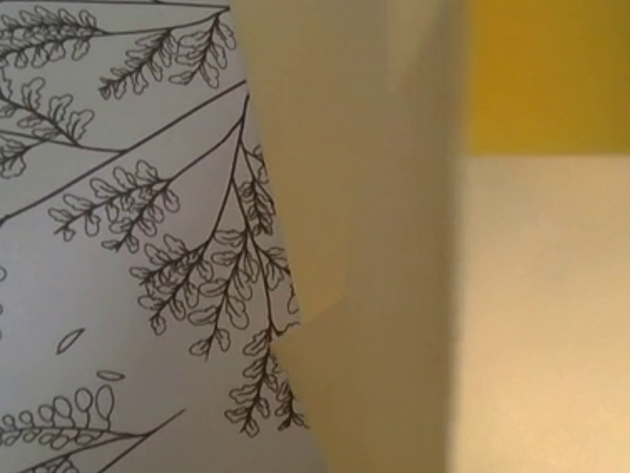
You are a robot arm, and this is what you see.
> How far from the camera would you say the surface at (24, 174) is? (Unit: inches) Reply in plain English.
In this image, the depth of the surface at (24, 174) is roughly 4.3 inches.
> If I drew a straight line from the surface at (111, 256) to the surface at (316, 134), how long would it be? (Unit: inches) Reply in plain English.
A string stretched from the surface at (111, 256) to the surface at (316, 134) would measure 1.6 inches.
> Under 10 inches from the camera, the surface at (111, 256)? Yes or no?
yes
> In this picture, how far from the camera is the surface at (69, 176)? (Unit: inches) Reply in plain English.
The surface at (69, 176) appears at a camera distance of 4.4 inches.
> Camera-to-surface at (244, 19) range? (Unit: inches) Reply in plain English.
In this image, the depth of the surface at (244, 19) is roughly 5.0 inches.
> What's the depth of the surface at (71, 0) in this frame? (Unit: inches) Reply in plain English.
Measured from the camera, the surface at (71, 0) is 4.8 inches away.
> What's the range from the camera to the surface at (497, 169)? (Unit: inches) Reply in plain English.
The z-distance from the camera to the surface at (497, 169) is 5.1 inches.
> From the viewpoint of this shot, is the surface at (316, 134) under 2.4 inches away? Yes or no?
no
